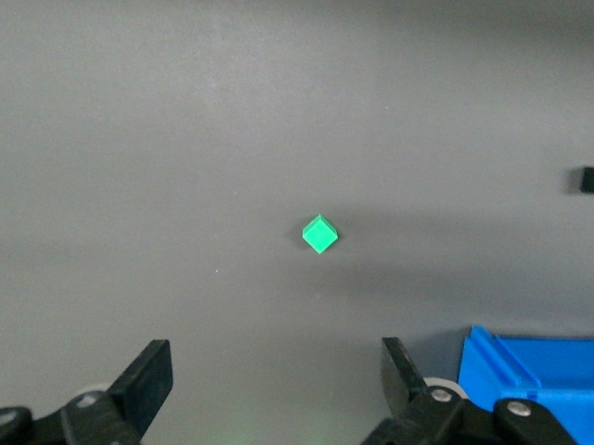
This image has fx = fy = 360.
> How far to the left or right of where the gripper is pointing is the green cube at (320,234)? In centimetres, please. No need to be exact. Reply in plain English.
Just about 4 cm to the right.
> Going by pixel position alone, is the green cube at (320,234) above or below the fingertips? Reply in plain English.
The green cube at (320,234) appears above the fingertips in the picture.
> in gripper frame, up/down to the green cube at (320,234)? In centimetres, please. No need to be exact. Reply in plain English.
A correction of 2 cm up.
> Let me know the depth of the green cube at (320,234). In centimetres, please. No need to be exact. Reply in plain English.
50 cm, roughly.
